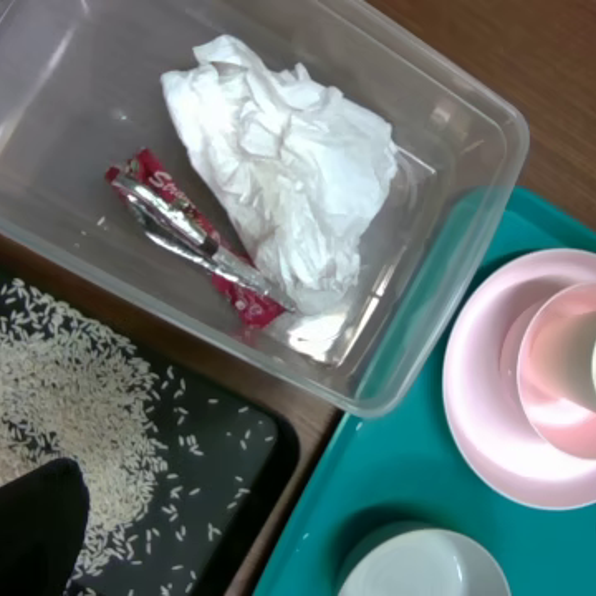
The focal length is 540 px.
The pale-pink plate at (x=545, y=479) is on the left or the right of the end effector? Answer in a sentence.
It's right for the pale-pink plate at (x=545, y=479).
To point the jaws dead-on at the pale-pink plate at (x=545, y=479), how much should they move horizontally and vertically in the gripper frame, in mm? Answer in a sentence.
You'd move 146 millimeters right and 220 millimeters down.
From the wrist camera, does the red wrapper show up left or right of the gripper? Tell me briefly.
Left.
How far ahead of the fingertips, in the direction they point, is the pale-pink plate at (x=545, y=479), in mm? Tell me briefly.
226 millimeters in the pointing direction.
